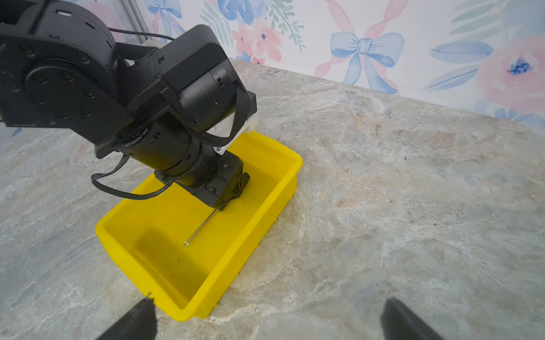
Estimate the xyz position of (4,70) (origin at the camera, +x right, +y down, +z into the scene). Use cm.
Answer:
(-15.0, -5.2, 13.4)

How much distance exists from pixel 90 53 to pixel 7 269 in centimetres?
42.8

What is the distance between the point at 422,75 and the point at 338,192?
0.292 m

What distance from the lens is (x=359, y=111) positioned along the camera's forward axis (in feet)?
1.622

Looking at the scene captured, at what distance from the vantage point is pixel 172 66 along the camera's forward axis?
0.184m

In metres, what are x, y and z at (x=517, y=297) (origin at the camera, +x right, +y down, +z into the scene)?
(0.297, 0.145, 0.289)

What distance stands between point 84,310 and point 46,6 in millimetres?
344

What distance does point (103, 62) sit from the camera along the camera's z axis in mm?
157

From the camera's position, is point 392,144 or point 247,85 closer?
point 392,144

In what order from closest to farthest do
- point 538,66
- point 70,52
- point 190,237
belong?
point 70,52, point 190,237, point 538,66

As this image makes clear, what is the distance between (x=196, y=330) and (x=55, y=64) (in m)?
0.296

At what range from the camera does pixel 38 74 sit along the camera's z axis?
0.453ft

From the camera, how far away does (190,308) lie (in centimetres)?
24.7

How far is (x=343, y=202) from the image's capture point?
0.381 m

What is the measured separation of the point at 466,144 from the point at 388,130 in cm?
12.9

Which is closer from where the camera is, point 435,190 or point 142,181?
point 435,190

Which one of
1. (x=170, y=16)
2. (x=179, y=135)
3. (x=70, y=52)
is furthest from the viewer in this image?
(x=170, y=16)

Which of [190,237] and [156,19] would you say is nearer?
[190,237]

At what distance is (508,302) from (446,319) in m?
0.078

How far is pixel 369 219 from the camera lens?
362 mm

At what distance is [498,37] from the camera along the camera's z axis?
0.387 metres

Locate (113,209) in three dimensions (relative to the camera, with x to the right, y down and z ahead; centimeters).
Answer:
(-21.4, 5.0, 32.3)

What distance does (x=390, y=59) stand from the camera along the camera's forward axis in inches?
19.15
